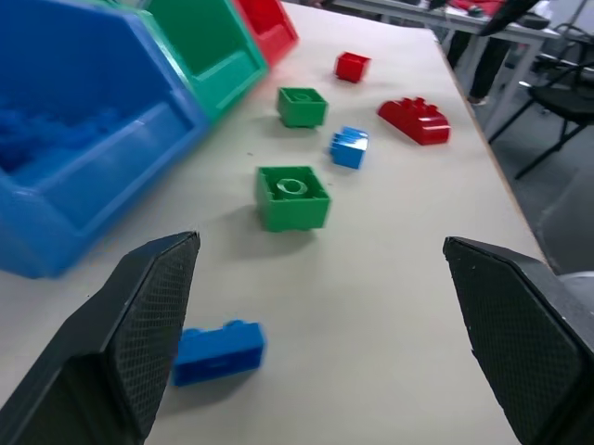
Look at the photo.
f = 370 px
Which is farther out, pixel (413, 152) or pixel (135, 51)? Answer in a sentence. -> Comparing pixel (413, 152) with pixel (135, 51), the object at greater depth is pixel (413, 152).
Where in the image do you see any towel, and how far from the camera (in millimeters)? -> I can't tell, because I don't see any towel.
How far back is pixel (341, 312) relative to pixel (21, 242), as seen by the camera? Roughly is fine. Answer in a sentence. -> Behind pixel (21, 242), at a greater camera distance, sits pixel (341, 312), by 37 millimeters.
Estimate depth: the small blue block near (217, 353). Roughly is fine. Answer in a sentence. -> The picture puts the small blue block near (217, 353) at a depth of 119 millimeters.
